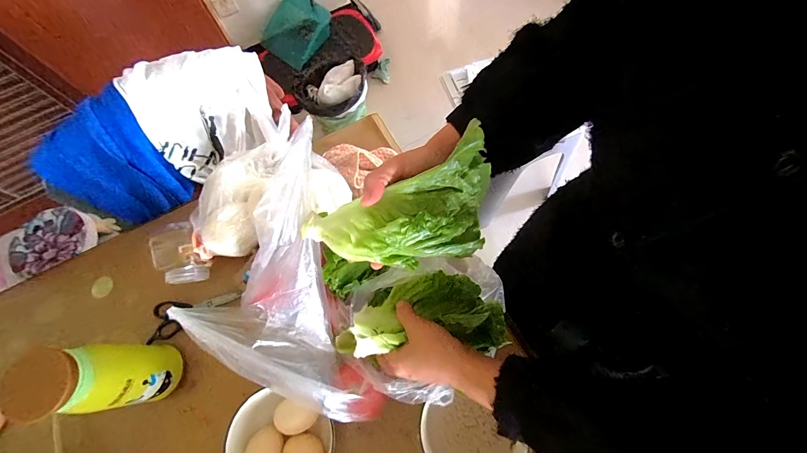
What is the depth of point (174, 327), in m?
0.501
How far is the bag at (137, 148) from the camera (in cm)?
53.3
